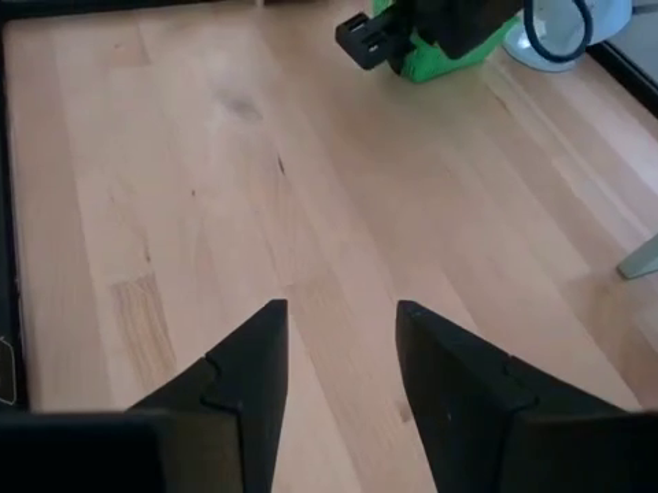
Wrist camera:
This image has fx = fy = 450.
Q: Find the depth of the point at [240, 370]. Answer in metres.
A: Around 0.068 metres.
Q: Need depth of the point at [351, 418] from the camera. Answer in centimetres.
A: Around 31.7 centimetres.
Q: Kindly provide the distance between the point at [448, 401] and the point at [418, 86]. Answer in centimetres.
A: Around 50.5 centimetres.
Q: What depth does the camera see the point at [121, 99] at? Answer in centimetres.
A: Around 44.3 centimetres.
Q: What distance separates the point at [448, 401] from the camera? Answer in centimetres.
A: Around 8.0 centimetres.
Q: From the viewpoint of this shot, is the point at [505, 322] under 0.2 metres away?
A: No.
